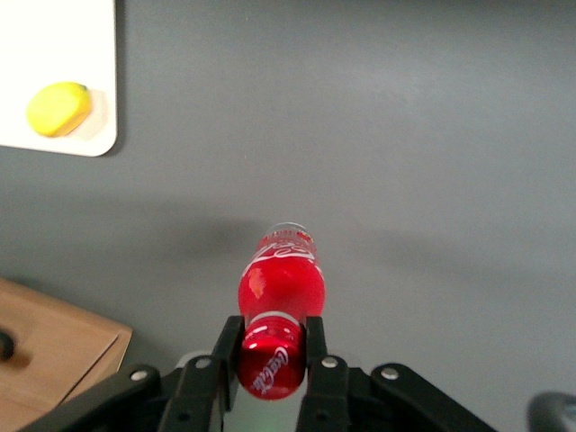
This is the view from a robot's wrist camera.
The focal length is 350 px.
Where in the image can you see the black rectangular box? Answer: no black rectangular box visible
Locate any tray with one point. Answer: (54, 40)
